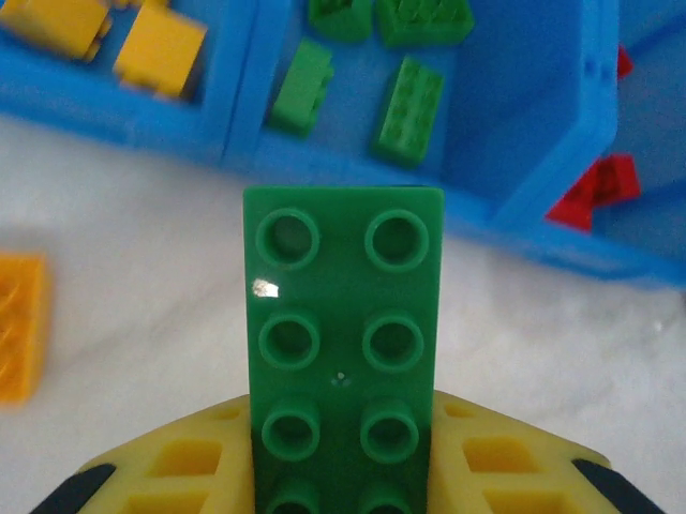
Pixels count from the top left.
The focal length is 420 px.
1. From this vantage point, how far off is the blue tray located at (226, 116), in millimetres? No need to be exact. Number only.
176
2. Estimate the true distance between the blue tray located at (226, 116) and the green brick located at (343, 343). I need it in millimetres. No need to be exact. Number only.
141
3. Need depth of the point at (95, 101) from the camera. I need it in millimetres. No need to be exact. Number only.
173
4. Checking: how far is the point at (625, 343) from my camera right now, in millimetres? No need to be exact. Number only.
321
5. In this image, is the green brick located at (343, 343) over 100 mm away from the camera? True or false?
False.
6. Does the camera see the point at (142, 381) from a shorter distance than the point at (520, 410)? True or false?
True.
7. Is the point at (413, 92) more remote from the camera than the point at (165, 393)? True or false?
True.
